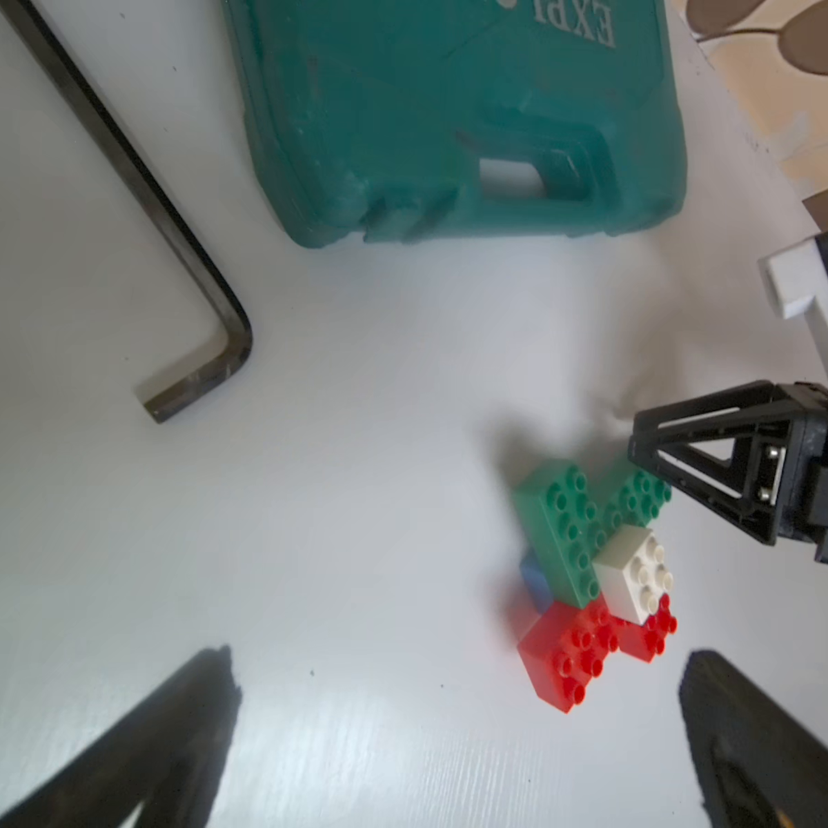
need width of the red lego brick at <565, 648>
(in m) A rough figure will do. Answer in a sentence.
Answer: The width of the red lego brick at <565, 648> is 0.04 m.
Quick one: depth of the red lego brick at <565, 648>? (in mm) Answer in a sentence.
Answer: The red lego brick at <565, 648> is at a depth of 229 mm.
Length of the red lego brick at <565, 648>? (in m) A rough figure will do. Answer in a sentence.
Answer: Measured end to end, the red lego brick at <565, 648> is approximately 0.06 m.
